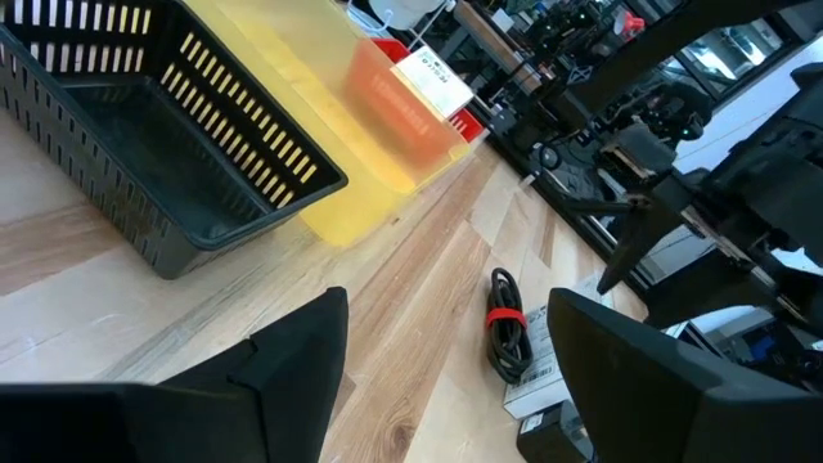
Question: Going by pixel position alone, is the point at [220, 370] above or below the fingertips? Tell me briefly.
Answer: The point at [220, 370] appears below the fingertips in the picture.

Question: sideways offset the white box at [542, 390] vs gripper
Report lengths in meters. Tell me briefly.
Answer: 0.078 m to the right, approximately.

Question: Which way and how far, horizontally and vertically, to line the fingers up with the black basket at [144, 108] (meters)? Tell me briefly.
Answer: Shift 0.180 m to the left and 0.042 m up.

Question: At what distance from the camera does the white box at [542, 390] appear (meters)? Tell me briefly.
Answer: Close to 0.289 m.

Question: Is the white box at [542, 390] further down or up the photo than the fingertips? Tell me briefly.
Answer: The white box at [542, 390] is further down in the photo.

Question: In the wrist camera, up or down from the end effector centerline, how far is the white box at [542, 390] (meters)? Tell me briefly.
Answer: You need 0.144 m down.

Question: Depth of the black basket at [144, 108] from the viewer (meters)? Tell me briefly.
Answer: It's 0.258 m away.

